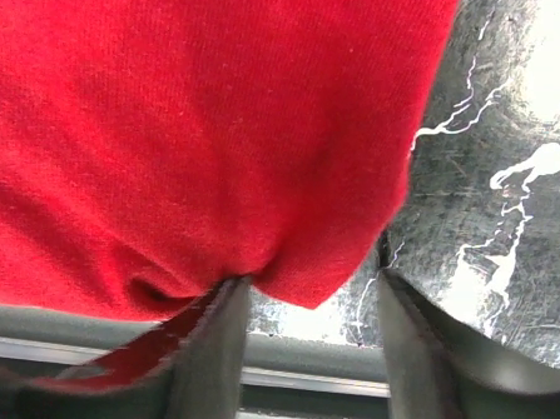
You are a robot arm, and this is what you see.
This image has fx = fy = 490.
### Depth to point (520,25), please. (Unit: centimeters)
10.6 centimeters

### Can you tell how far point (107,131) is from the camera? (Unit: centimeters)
10.8 centimeters

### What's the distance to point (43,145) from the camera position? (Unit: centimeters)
10.9 centimeters

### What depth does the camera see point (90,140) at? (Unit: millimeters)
109 millimeters

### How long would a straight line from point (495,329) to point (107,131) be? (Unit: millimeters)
133 millimeters

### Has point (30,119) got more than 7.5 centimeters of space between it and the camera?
Yes

